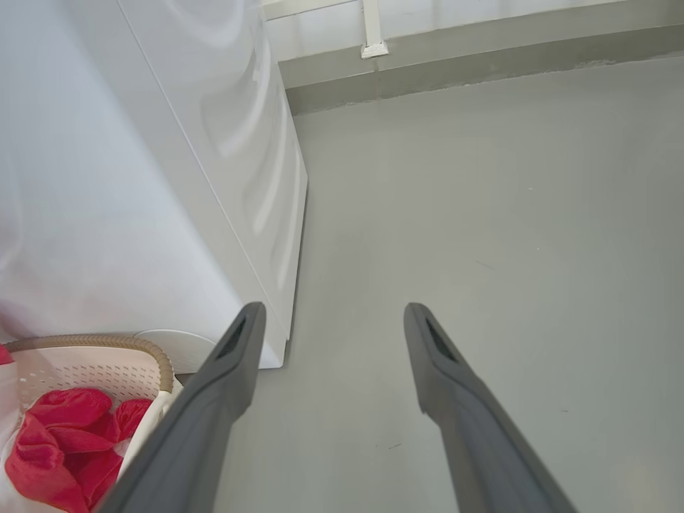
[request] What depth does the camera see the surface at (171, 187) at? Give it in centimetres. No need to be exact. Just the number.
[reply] 23
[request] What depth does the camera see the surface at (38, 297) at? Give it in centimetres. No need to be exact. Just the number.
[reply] 32
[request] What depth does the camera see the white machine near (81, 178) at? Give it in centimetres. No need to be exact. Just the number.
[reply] 22
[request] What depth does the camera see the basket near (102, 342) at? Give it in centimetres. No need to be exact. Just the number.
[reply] 35
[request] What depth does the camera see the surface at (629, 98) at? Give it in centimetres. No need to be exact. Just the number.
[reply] 78
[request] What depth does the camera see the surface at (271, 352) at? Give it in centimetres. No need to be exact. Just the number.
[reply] 39
